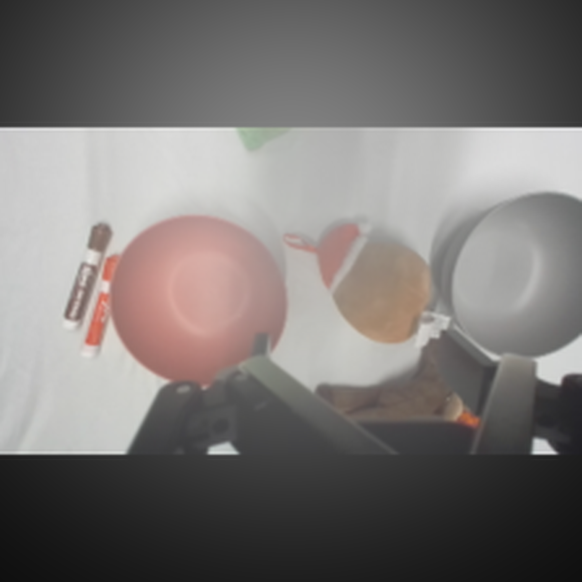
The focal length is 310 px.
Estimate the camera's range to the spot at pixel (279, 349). Around 15.4 inches
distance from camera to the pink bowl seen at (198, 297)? Around 14.5 inches
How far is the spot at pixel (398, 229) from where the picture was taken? Around 14.5 inches
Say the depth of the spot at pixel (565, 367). Around 16.6 inches
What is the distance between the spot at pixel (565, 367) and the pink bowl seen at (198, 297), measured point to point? Around 19.2 inches
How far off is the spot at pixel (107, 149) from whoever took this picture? Around 13.1 inches
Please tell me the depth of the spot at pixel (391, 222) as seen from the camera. Around 14.4 inches
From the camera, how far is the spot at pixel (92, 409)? Around 15.4 inches
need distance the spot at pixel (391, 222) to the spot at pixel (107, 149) Around 12.6 inches
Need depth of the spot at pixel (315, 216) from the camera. Around 14.2 inches
